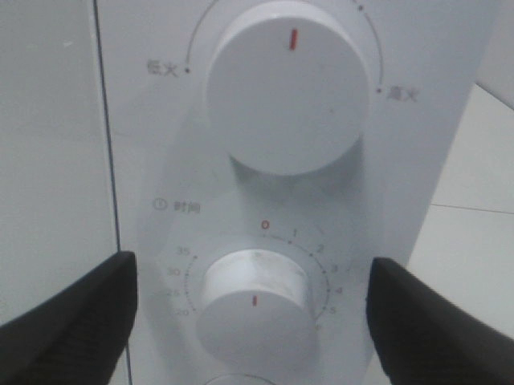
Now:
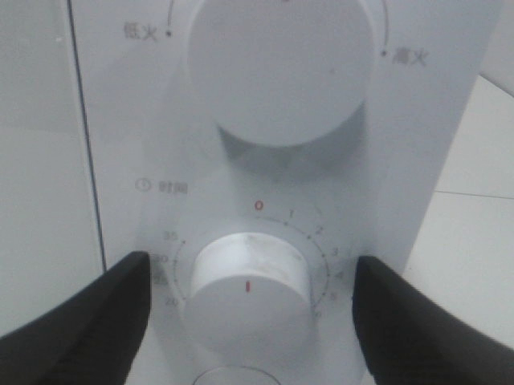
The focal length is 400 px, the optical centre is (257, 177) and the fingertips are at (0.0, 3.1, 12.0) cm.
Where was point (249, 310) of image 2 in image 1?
[255, 322]
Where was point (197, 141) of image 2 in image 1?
[210, 166]
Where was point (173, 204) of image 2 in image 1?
[186, 222]
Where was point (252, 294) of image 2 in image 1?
[259, 308]
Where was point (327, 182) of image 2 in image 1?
[328, 205]
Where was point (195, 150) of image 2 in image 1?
[208, 174]
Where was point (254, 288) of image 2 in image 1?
[261, 302]
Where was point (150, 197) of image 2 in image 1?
[166, 215]
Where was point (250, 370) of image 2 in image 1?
[255, 379]
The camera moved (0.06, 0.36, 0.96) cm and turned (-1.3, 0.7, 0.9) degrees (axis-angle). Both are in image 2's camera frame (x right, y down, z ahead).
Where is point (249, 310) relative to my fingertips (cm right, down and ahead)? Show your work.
Match in image 1: (255, 322)
Lens distortion: small
With the camera's turn undone = (255, 322) rotated by (1.3, -0.7, -0.9) degrees = (252, 312)
Parallax in x = 252 - 249 = 3 px, too small to triangulate
Depth ≈ 10.8 cm
Right of the camera = (x - centre x) · depth / focal length = (249 - 257) · 10.8 / 400 = -0.2 cm
Down from the camera = (y - centre y) · depth / focal length = (310 - 177) · 10.8 / 400 = 3.6 cm
Offset = (right, down, depth) - fingertips = (-0.2, 3.6, 10.8) - (0.0, 3.1, 12.0) = (-0.2, 0.5, -1.2) cm
Would closing now pinch that exact spot? yes
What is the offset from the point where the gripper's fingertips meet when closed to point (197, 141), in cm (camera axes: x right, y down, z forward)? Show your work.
Match in image 1: (210, 166)
Lens distortion: small
With the camera's turn undone = (210, 166) rotated by (1.3, -0.7, -0.9) degrees = (205, 158)
Parallax in y = 158 - 141 = 17 px
Pixels from centre = 158 - 177 = -19 px
Depth = (focal length · move down - pixels from centre · move ahead) / parallax = (400 · 0.36 - (-19) · 0.96) / 17 = (144 - (-18.24)) / 17 = 162.24 / 17 = 9.5 cm
Right of the camera = (x - centre x) · depth / focal length = (197 - 257) · 9.5 / 400 = -1.4 cm
Down from the camera = (y - centre y) · depth / focal length = (141 - 177) · 9.5 / 400 = -0.9 cm
Offset = (right, down, depth) - fingertips = (-1.4, -0.9, 9.5) - (0.0, 3.1, 12.0) = (-1.4, -4.0, -2.5) cm
Would closing now pinch that exact spot? no
